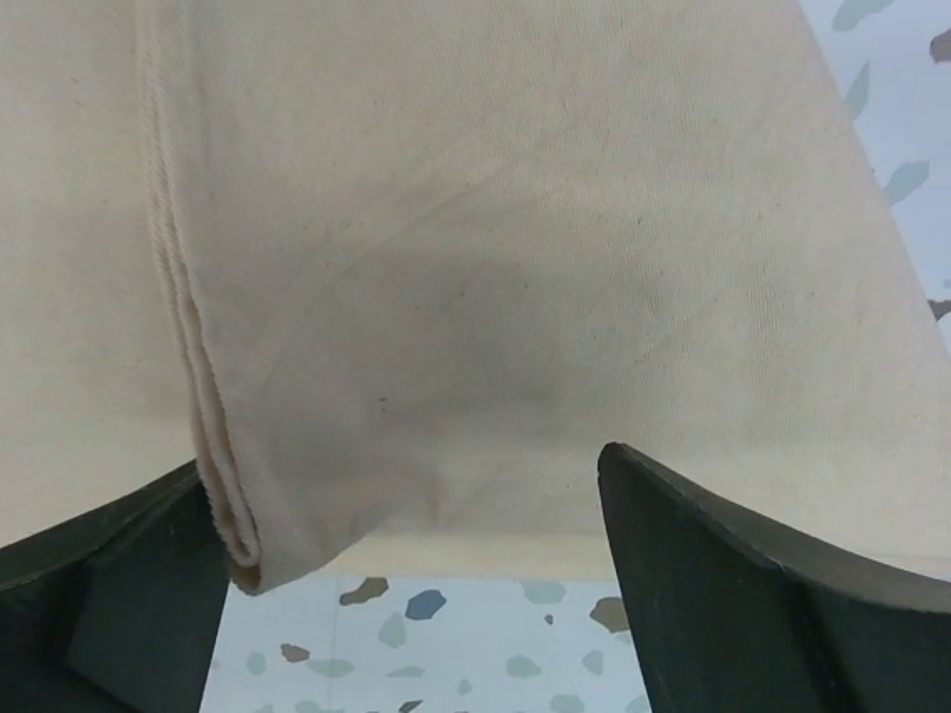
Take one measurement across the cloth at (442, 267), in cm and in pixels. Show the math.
True size ~ 19.5 cm
Opposite edges: (164, 281), (902, 245)
Size in pixels = sqrt((902 - 164)**2 + (281 - 245)**2) = 739 px
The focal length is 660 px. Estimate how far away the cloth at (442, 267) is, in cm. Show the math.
Distance from the camera = focal length * true size / size in pixels = 660 * 19.5 / 739 = 17.4 cm
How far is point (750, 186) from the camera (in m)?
0.168
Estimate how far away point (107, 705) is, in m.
0.086
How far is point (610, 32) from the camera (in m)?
0.146
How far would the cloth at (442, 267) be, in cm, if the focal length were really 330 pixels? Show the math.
Distance from the camera = focal length * true size / size in pixels = 330 * 19.5 / 739 = 8.7 cm
